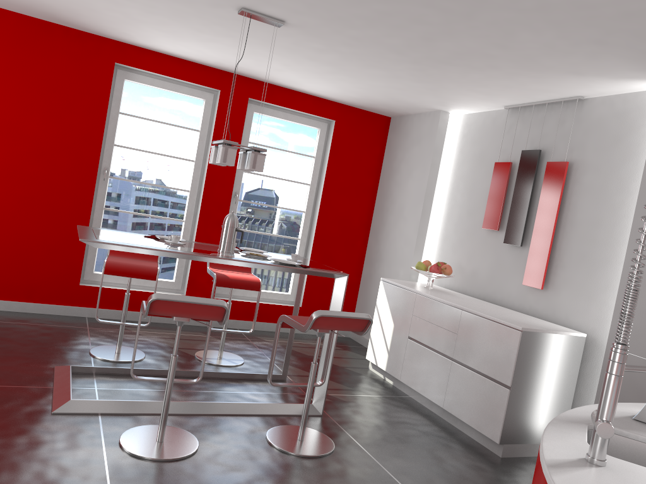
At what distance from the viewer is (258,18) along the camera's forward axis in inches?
147

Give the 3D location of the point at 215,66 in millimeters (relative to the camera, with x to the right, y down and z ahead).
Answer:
(-1053, -1720, 5477)

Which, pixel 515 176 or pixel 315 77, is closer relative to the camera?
pixel 515 176

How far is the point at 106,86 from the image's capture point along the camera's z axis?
5159 millimetres

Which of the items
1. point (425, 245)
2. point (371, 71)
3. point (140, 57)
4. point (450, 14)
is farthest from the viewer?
point (425, 245)

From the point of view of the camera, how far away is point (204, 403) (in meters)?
3.58

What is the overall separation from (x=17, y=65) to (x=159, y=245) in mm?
2644

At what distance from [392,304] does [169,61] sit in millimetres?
3123

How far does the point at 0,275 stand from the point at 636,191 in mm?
5185

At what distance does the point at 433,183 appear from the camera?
5.65m

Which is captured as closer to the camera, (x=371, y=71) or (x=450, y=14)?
(x=450, y=14)

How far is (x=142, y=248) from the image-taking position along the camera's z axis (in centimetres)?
322

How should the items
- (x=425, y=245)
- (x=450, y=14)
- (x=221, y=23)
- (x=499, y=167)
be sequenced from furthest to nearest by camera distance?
(x=425, y=245) > (x=499, y=167) > (x=221, y=23) > (x=450, y=14)

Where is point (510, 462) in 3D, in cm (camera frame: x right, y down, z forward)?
(122, 144, 365)

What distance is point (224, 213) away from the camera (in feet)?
18.9

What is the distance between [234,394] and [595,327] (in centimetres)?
259

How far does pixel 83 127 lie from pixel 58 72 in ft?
1.68

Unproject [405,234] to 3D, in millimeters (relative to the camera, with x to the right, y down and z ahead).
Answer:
(860, -82, 5843)

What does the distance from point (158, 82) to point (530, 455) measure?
457cm

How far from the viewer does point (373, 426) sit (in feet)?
12.6

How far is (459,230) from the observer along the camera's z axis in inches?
212

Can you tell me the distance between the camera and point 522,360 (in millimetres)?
3671

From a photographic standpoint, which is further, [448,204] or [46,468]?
[448,204]
